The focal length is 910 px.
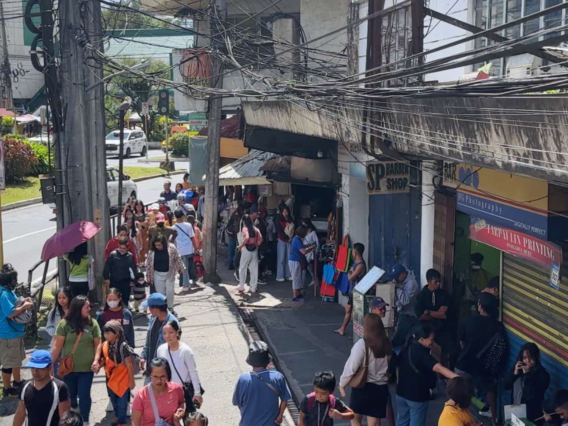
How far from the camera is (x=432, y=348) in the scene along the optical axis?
390 inches

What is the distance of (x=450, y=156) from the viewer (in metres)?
8.58

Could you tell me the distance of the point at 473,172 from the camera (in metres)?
10.8

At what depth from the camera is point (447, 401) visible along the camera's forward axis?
7809mm

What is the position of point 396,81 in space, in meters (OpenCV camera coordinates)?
(1.68, -1.96, 13.60)

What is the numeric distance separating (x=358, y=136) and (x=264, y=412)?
4417 millimetres

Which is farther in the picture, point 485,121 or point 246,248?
point 246,248

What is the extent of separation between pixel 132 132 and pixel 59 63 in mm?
43430

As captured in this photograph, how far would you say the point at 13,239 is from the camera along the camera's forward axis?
25.0 metres

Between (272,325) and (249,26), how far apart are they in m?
10.4

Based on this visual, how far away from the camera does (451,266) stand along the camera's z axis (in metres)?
13.1

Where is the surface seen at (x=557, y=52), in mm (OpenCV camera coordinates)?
(3022, -1774, 10103)

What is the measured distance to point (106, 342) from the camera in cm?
968

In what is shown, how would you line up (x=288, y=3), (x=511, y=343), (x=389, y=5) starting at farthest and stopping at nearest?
(x=288, y=3) → (x=389, y=5) → (x=511, y=343)

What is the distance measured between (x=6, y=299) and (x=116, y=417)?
217cm

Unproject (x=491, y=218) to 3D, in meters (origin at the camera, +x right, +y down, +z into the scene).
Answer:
(2.39, 0.06, 10.50)

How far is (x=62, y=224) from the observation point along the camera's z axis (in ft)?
49.2

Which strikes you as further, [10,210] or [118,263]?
[10,210]

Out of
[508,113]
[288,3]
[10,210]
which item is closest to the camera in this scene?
[508,113]

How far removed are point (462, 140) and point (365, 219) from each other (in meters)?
8.54

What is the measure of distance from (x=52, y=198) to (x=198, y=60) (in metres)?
12.1

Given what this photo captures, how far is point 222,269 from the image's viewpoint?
21.5 m

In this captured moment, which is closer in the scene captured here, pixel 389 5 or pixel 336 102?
pixel 336 102
